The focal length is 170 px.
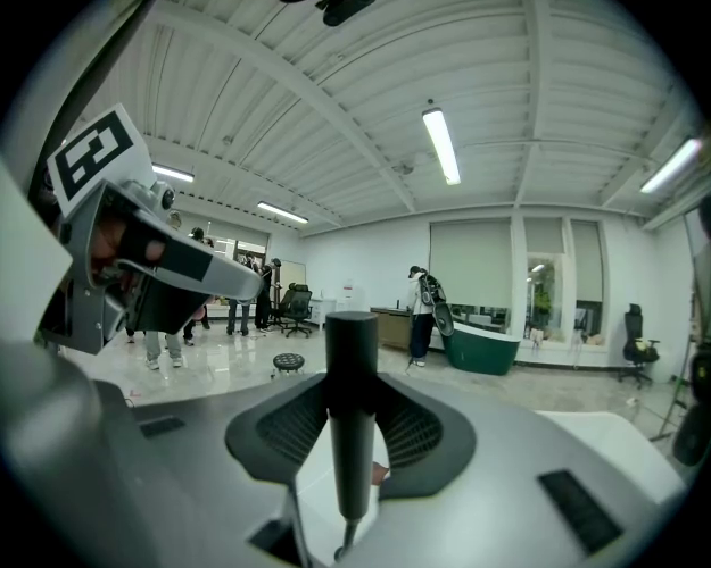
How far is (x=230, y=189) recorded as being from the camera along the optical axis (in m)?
2.803

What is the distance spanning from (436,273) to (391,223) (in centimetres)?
147.0

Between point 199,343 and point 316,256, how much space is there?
3622 mm

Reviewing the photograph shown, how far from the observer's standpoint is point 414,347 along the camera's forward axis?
2.276 m

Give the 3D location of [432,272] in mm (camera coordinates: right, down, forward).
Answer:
(1521, -240, 3209)

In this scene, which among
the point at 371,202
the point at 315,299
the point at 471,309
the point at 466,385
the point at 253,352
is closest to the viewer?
the point at 466,385

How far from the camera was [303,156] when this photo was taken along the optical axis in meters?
2.096

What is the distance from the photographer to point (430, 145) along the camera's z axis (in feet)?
5.687

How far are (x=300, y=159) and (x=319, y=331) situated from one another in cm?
342.6

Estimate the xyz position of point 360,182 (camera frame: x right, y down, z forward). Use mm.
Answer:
(81, -1748, 2705)

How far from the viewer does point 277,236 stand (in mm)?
4628

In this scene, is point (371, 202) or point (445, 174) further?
point (371, 202)

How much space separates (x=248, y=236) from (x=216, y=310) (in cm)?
211.7

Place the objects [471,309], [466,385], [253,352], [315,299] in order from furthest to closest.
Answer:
[315,299] > [471,309] > [253,352] > [466,385]

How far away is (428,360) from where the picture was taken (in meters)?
2.469

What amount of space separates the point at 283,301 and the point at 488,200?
465.0cm

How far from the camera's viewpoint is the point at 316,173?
250.1 cm

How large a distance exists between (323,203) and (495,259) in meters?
3.588

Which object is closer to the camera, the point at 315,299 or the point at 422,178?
the point at 422,178

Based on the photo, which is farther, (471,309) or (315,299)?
(315,299)

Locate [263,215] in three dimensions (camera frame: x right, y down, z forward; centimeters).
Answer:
(-246.7, -186.5, 412.1)

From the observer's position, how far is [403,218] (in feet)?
11.638

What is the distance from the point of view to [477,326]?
106.27 inches
